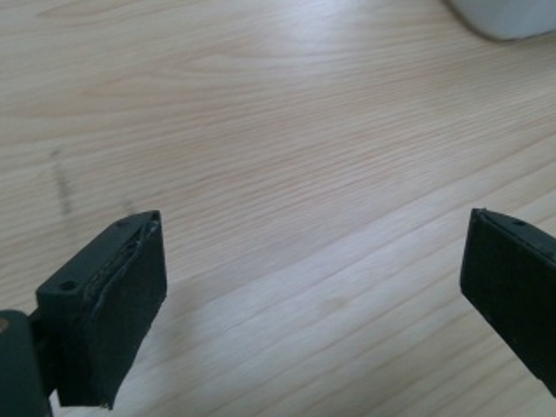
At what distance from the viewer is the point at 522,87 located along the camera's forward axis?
18.6cm

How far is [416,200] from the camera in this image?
5.98 inches

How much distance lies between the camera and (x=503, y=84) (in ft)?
0.608

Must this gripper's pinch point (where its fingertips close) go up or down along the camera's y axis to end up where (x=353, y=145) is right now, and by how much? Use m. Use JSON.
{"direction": "up", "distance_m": 0.035}

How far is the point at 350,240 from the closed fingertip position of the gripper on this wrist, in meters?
0.034

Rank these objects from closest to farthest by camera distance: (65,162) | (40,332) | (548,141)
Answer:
(40,332), (65,162), (548,141)

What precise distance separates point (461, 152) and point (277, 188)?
0.084 metres

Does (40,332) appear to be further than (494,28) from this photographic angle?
No

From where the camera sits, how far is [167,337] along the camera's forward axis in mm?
121

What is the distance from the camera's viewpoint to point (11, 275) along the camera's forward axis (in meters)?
0.125

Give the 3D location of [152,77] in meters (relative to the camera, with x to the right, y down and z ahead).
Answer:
(-0.056, -0.059, 0.167)

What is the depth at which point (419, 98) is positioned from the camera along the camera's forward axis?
0.578ft

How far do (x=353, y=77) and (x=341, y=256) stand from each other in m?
0.090

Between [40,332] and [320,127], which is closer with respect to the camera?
[40,332]

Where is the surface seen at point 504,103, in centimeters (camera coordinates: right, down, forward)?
(10.9, -5.0, 18.0)

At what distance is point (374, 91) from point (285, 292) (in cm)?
10.4

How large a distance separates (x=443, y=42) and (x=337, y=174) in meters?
0.103

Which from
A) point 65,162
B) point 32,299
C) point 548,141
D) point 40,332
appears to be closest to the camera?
point 40,332

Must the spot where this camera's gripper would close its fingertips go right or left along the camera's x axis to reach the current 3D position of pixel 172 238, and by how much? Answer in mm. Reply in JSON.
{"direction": "left", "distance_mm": 47}

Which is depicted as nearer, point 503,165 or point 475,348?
point 475,348

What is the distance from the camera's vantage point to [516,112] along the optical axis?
17.8 centimetres

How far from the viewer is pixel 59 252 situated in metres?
0.130

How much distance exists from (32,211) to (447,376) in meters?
0.155

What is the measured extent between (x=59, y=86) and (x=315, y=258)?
13.1 centimetres

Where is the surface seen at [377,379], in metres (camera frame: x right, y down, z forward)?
(0.032, 0.055, 0.121)

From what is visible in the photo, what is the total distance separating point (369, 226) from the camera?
145 mm

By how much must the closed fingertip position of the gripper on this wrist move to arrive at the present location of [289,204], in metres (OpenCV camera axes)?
(-0.004, -0.009, 0.032)
